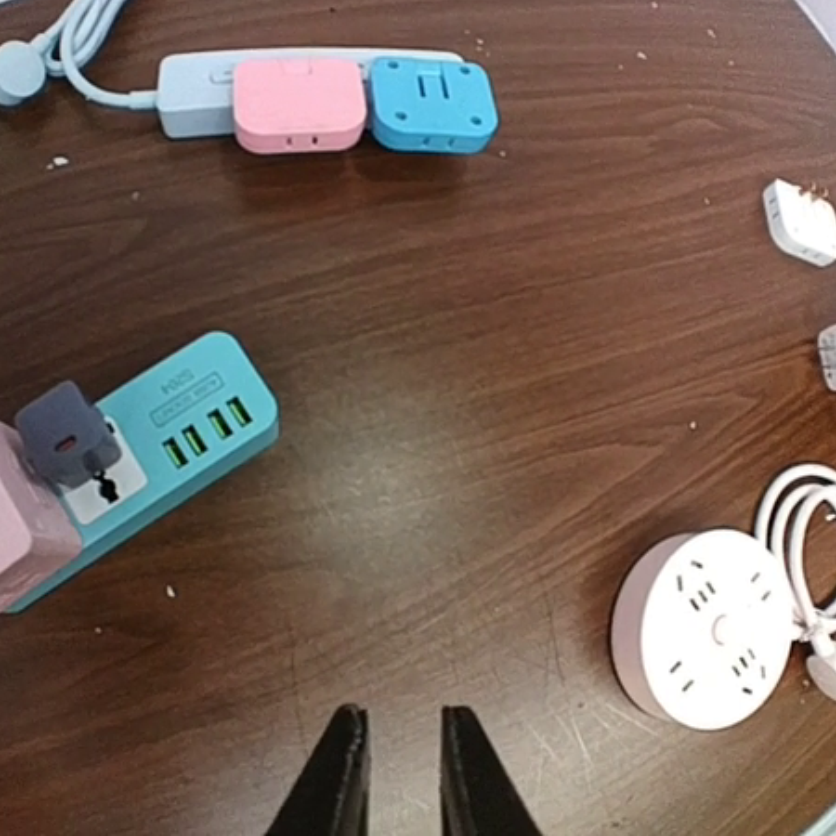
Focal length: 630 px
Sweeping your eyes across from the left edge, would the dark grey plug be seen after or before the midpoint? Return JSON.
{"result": "before"}
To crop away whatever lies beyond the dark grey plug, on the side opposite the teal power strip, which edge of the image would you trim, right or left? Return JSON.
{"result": "left"}
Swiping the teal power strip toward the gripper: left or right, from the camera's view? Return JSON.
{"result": "right"}
